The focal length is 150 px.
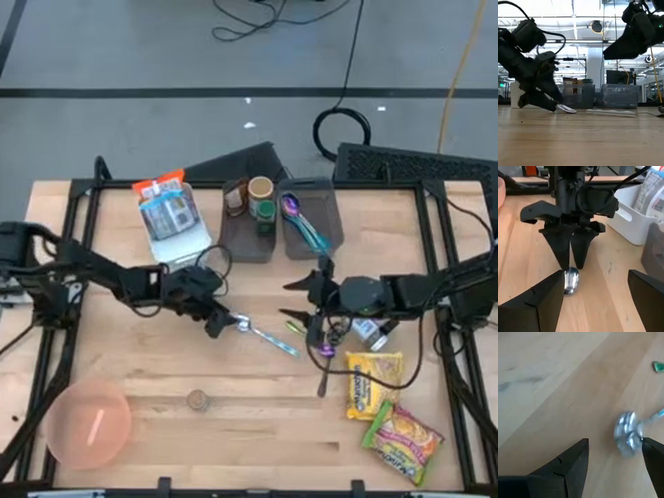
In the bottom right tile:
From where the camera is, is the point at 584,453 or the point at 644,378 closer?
the point at 584,453

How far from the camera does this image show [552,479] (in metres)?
0.05

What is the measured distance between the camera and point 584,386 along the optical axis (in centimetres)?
12.2

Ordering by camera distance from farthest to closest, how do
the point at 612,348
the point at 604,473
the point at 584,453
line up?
the point at 612,348, the point at 604,473, the point at 584,453

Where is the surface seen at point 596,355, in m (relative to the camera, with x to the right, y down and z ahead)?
(0.014, -0.055, 0.136)

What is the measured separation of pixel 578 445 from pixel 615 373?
8.5 centimetres

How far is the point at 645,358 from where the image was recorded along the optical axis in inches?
6.76

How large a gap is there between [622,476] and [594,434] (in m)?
0.04

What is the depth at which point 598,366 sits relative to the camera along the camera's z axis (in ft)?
0.44

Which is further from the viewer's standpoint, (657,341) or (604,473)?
(657,341)

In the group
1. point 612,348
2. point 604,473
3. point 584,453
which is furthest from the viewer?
point 612,348

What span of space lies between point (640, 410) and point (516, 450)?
115mm

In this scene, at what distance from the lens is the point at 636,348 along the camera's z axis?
168 millimetres

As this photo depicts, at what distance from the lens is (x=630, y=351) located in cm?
16.1

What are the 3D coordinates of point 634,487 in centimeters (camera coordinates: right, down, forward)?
(4.5, 6.2, 12.0)

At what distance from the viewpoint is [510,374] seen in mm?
99

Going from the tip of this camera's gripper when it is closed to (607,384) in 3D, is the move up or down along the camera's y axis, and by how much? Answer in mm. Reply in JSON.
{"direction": "up", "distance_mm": 48}

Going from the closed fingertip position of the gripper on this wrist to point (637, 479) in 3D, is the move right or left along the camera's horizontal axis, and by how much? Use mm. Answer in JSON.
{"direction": "right", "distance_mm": 25}

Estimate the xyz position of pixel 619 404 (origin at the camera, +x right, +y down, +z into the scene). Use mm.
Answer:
(35, -10, 135)

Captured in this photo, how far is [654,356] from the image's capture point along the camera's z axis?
182 millimetres

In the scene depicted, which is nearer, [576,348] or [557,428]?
[557,428]

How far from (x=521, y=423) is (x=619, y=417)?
0.08 metres

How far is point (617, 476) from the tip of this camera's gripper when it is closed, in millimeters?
31

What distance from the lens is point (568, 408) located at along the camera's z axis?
0.364 ft

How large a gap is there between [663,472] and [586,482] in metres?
0.05

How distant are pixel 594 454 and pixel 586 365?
0.244ft

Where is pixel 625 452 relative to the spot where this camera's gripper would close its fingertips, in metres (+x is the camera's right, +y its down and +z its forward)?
(0.012, 0.010, 0.012)
